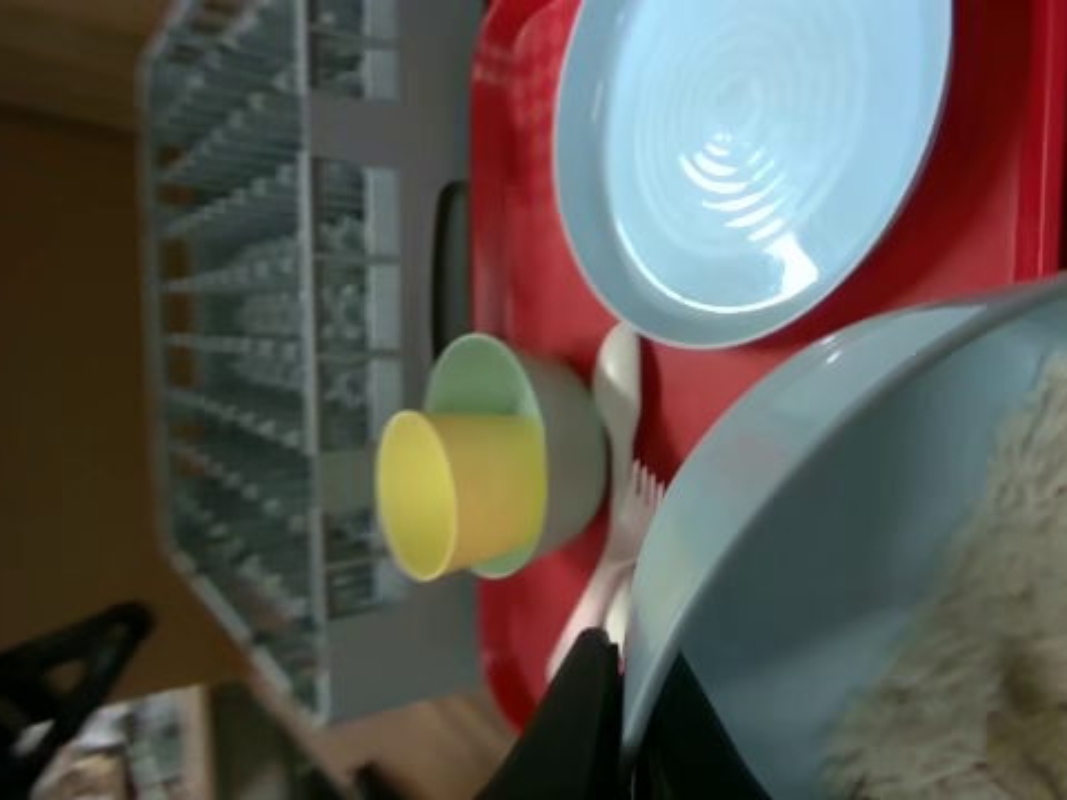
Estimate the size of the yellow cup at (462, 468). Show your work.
True size ≈ 6.5 cm
Edge pixels: (462, 414), (462, 567)
Size in pixels = 567 − 414 = 153 px
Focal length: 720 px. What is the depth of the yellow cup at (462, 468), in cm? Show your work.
Distance = focal length × true size / size in pixels = 720 × 6.5 / 153 = 30.6 cm
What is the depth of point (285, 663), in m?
0.474
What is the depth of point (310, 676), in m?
0.456
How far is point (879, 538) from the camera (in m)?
0.114
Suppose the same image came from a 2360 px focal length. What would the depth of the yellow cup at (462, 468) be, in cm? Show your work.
Distance = focal length × true size / size in pixels = 2360 × 6.5 / 153 = 100.3 cm
